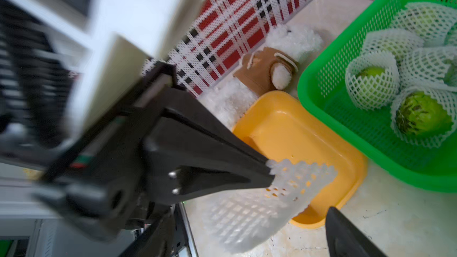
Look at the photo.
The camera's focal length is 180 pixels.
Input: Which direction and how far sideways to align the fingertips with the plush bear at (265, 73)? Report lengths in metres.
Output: 0.040 metres to the right
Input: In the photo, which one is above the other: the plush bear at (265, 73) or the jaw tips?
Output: the plush bear at (265, 73)
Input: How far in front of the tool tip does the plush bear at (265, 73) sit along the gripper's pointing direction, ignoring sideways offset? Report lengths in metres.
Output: roughly 0.345 metres
